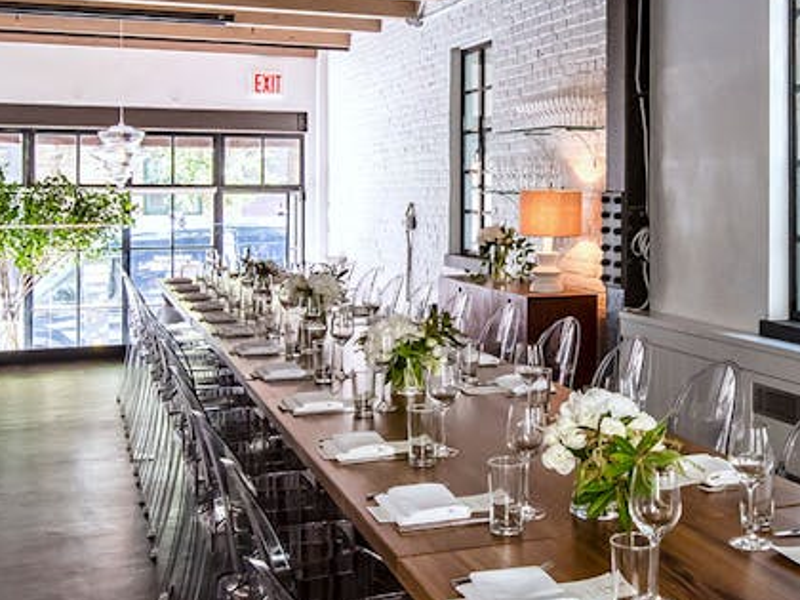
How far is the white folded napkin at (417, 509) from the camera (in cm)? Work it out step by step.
Opposite edges: (372, 511), (466, 501)
True size ≈ 21.9 cm
Size in the image = √((466 - 372)² + (511 - 501)²) = 95 px
Focal length ≈ 1150 px
Depth = focal length × true size / size in the image = 1150 × 21.9 / 95 = 265.1 cm
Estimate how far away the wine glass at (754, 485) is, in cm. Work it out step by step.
Opposite edges: (751, 420), (751, 551)
True size ≈ 28.2 cm
Size in the image = 551 - 420 = 131 px
Depth = focal length × true size / size in the image = 1150 × 28.2 / 131 = 247.6 cm
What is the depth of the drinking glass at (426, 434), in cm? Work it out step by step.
Opposite edges: (422, 400), (427, 468)
True size ≈ 19.2 cm
Size in the image = √((427 - 422)² + (468 - 400)²) = 68 px
Depth = focal length × true size / size in the image = 1150 × 19.2 / 68 = 324.7 cm
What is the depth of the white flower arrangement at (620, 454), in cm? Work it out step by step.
Opposite edges: (571, 392), (656, 494)
True size ≈ 25.7 cm
Size in the image = √((656 - 571)² + (494 - 392)²) = 133 px
Depth = focal length × true size / size in the image = 1150 × 25.7 / 133 = 222.2 cm
